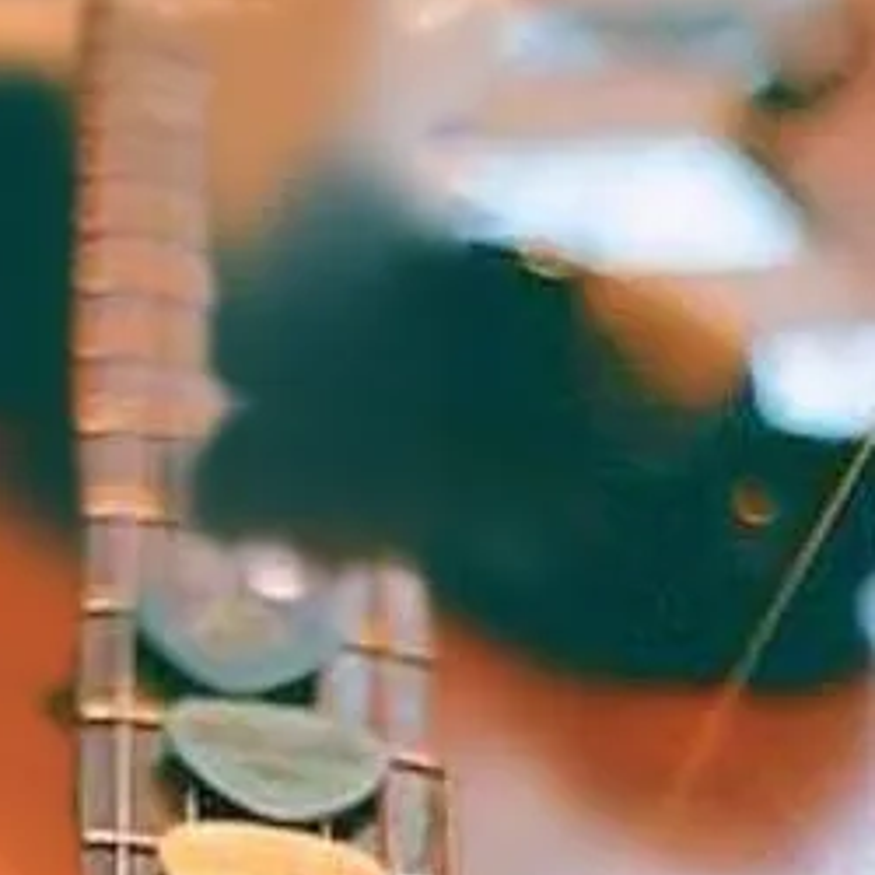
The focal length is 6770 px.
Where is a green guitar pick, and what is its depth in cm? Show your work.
Position in the image: (274, 761)
Endpoints: (166, 733), (379, 785)
Size in the image = √((379 - 166)² + (785 - 733)²) = 219 px
Real size ≈ 2.6 cm
Depth = focal length · real size / size in the image = 6770 · 2.6 / 219 = 80.4 cm
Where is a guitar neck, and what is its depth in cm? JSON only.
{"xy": [131, 701], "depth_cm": 81.6}
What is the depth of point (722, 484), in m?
0.89
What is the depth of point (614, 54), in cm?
97.3
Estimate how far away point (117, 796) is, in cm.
79.8
